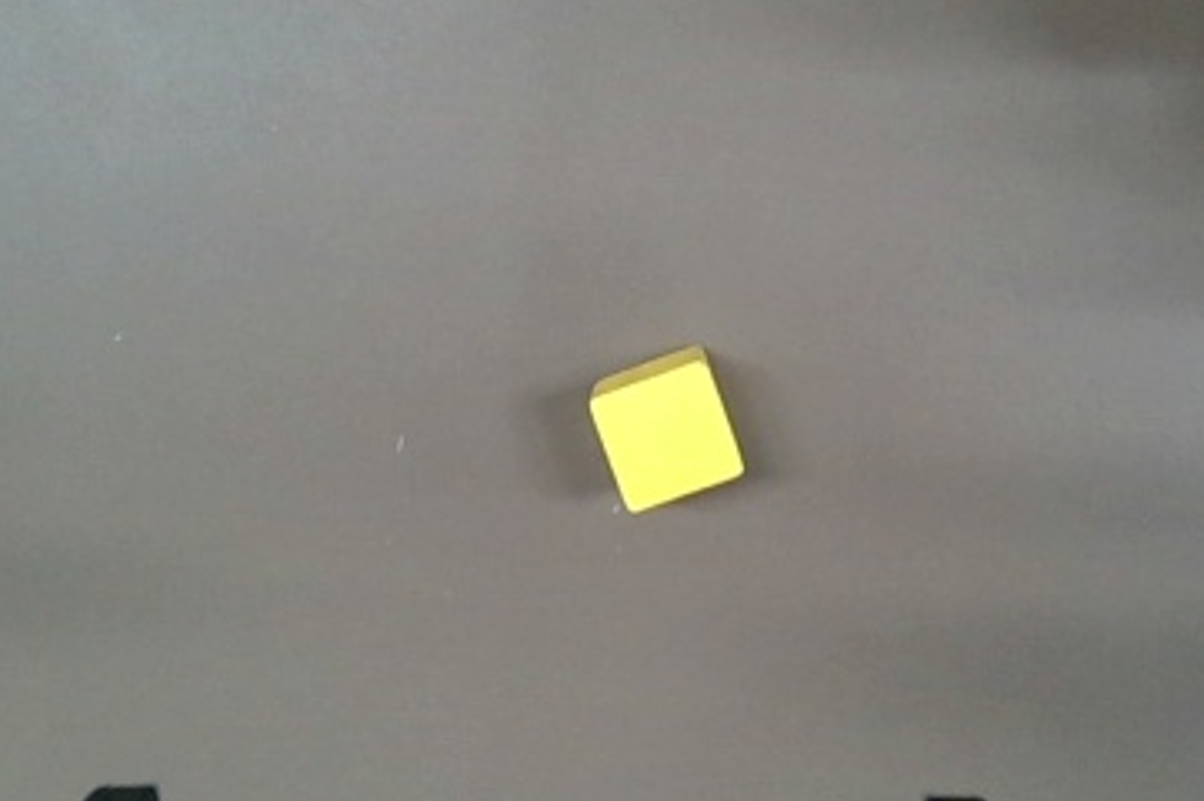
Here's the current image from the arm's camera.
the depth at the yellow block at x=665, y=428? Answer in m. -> Approximately 0.508 metres.
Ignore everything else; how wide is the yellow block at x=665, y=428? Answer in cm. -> Something like 4.8 centimetres.
